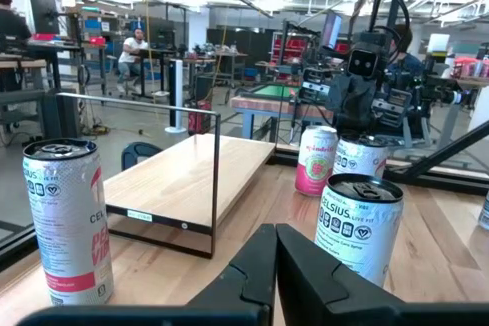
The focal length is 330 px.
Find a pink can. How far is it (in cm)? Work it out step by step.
Location: (319, 140)
Endpoints: (311, 195), (321, 126)
Span in the image = √((321 − 311)² + (195 − 126)²) = 70 px
Physical span ≈ 12.7 cm
Distance = focal length × physical span ÷ span in the image = 330 × 12.7 ÷ 70 = 59.9 cm
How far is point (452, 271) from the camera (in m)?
0.420
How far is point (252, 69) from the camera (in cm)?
452.8
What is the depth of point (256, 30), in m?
4.367
